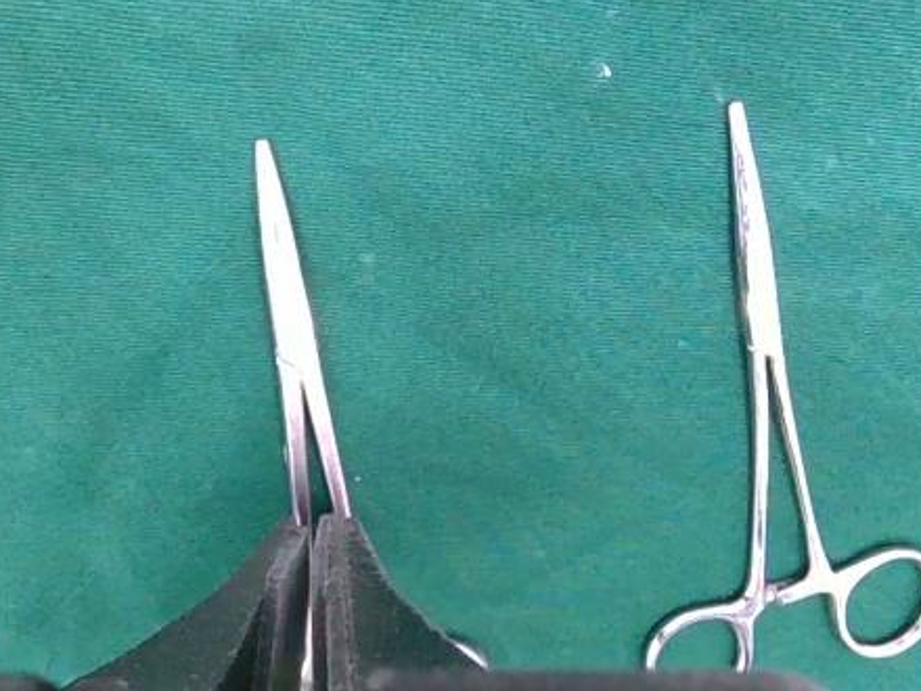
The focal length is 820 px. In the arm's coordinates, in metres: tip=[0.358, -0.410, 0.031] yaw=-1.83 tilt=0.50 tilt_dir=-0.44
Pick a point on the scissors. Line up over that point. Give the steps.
Scissors: at (832, 581)
Spot straight below the gripper: (311, 518)
Error right in the image ≈ 0.110 m
Error up in the image ≈ -0.020 m
Image right, in the arm's axes = (cos(yaw), sin(yaw)) = (cos(-1.83), sin(-1.83)) = (-0.256, -0.967)
Image up, in the arm's axes = (-sin(yaw), cos(yaw)) = (0.967, -0.256)
Move = error right × image right + error up × image up = 0.110 × (-0.256, -0.967) + (-0.020) × (0.967, -0.256) = (-0.048, -0.101) m
Goal = tip + move = (0.358, -0.410) + (-0.048, -0.101) = (0.310, -0.511) m
Length of the move = √((-0.048)² + (-0.101)²) = 0.112 m
Lined up already (within 0.02 m)? 0.112 ≥ 0.02, so no
